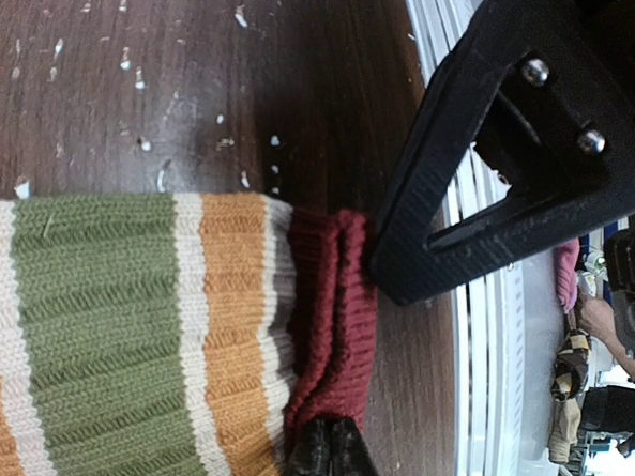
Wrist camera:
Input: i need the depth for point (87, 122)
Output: 6.3 centimetres.
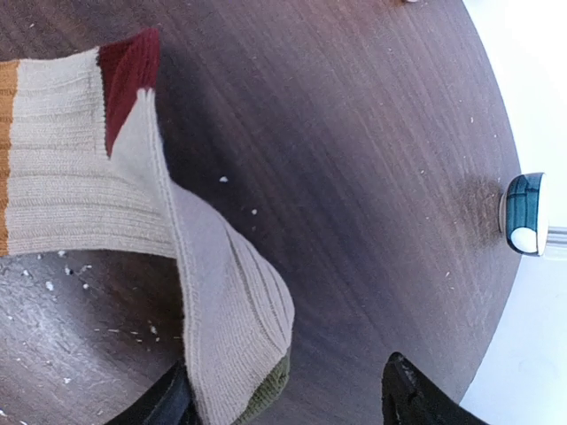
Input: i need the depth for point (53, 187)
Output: 9.3 centimetres.
